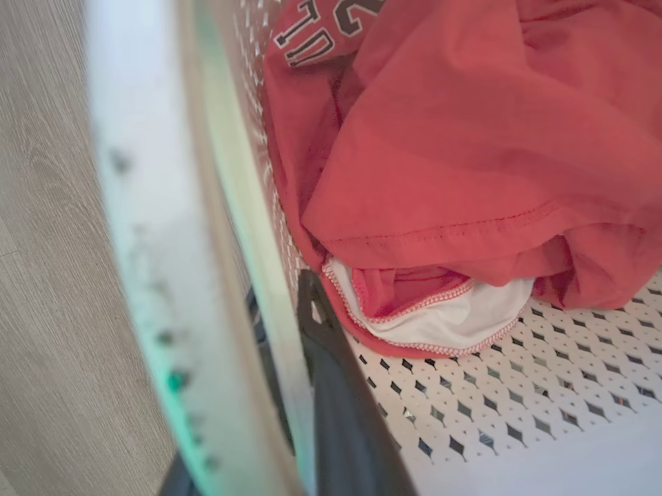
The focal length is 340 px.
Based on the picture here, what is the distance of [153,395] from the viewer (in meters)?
0.413

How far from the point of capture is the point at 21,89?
1.000 feet

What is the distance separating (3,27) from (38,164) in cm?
14.3

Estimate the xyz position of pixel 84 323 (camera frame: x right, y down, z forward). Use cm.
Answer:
(-29.3, 9.1, 37.3)

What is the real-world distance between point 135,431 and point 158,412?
0.141 feet

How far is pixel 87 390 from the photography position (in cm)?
39.5

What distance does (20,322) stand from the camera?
35.9cm

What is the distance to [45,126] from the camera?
0.317 m

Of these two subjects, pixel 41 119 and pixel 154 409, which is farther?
pixel 154 409

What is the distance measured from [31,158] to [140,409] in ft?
1.073

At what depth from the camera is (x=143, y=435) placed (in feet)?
1.392

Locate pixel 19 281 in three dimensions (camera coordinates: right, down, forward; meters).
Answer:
(-0.357, 0.039, 0.347)

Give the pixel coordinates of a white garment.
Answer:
[450, 324]

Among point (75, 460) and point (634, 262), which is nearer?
point (634, 262)

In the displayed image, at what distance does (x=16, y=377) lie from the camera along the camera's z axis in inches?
14.72

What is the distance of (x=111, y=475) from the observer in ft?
1.421

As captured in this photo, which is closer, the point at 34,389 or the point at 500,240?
the point at 500,240

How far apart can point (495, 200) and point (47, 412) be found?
548 mm
